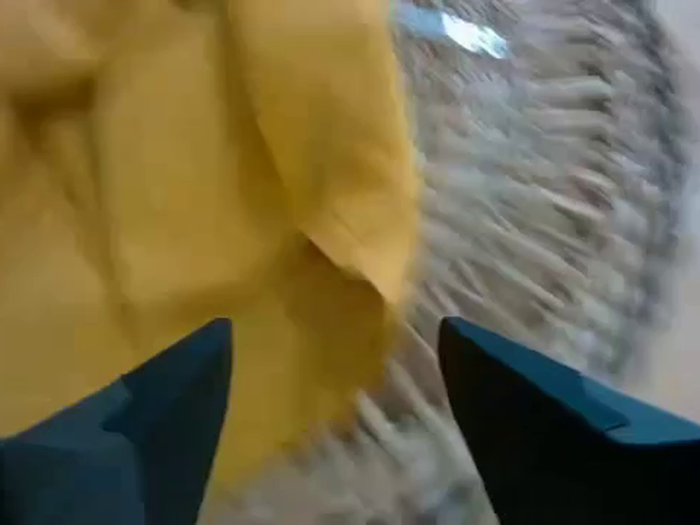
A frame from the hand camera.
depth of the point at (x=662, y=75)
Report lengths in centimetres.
approximately 22.6 cm

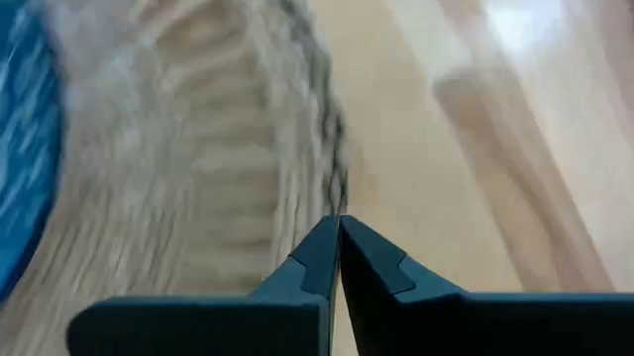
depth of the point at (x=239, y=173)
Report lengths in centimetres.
approximately 14.4 cm

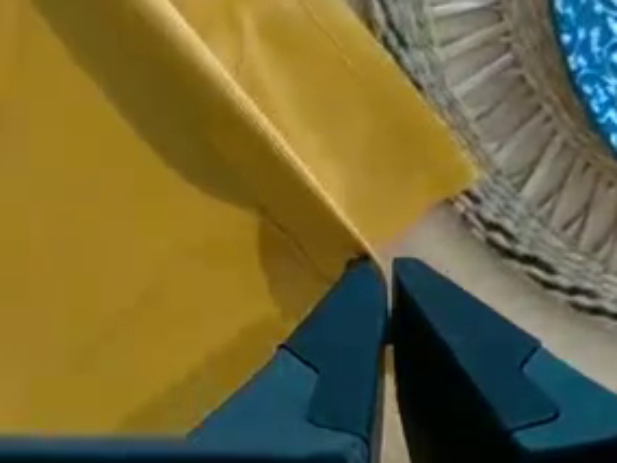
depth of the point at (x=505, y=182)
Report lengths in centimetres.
approximately 30.2 cm

